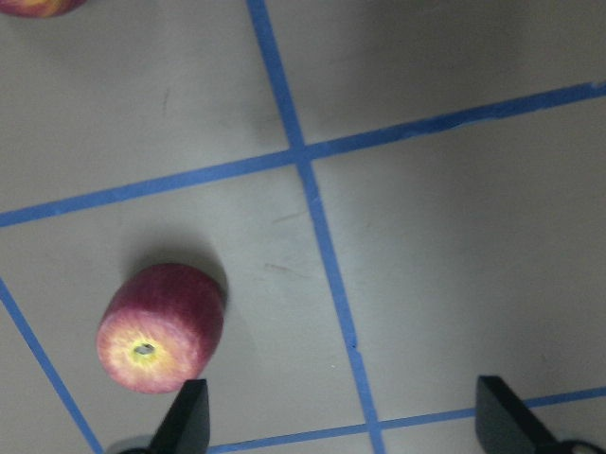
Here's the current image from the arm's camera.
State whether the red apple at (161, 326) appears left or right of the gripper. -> left
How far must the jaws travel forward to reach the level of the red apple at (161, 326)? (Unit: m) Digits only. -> 0.09
